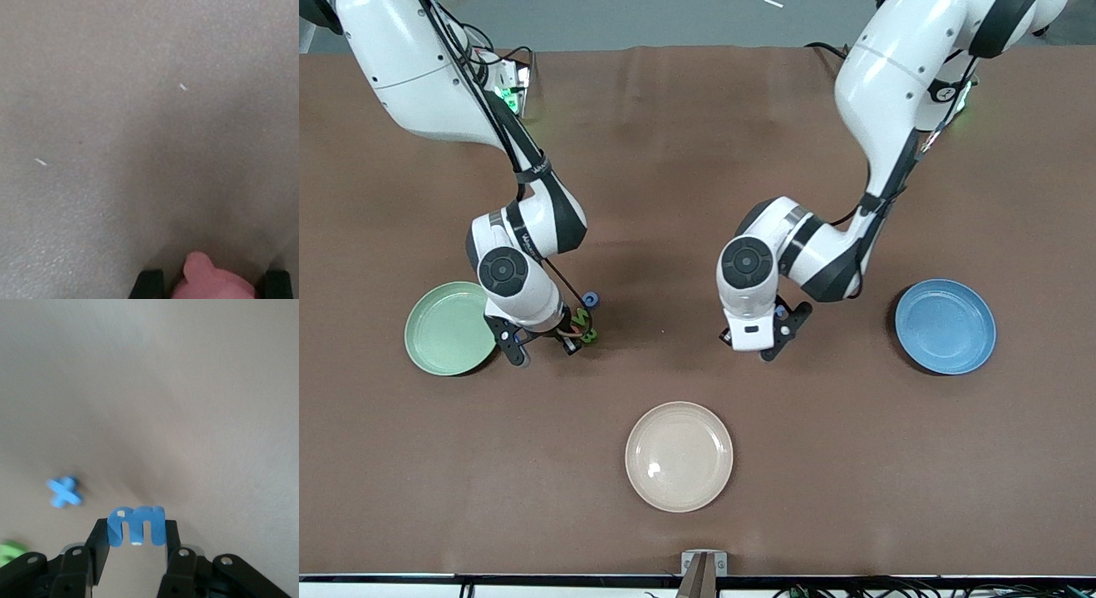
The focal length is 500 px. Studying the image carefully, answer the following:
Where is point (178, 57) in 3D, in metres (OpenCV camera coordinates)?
(0.009, -0.028, 0.148)

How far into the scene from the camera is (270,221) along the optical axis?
15.3 cm

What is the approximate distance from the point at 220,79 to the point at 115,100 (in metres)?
0.032

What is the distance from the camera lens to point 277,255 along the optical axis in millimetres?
154

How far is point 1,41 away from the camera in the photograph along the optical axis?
0.516 feet

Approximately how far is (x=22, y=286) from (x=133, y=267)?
0.037 m

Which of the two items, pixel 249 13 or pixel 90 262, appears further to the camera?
pixel 90 262

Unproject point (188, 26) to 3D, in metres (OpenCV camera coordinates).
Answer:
(0.012, -0.037, 0.146)

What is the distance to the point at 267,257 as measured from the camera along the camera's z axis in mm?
155

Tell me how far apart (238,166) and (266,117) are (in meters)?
0.018

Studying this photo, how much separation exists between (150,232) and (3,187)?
4.8 cm

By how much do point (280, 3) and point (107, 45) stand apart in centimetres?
5.3

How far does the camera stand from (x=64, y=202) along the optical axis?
0.536ft

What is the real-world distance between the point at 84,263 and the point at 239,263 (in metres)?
0.049

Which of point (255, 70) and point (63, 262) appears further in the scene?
point (63, 262)

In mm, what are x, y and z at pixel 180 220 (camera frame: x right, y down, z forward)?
(10, 22, 158)

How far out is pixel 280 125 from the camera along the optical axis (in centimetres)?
14.6

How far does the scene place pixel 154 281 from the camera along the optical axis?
156 mm

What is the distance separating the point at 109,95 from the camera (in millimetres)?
154

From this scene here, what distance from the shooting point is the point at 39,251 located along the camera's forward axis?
6.63 inches
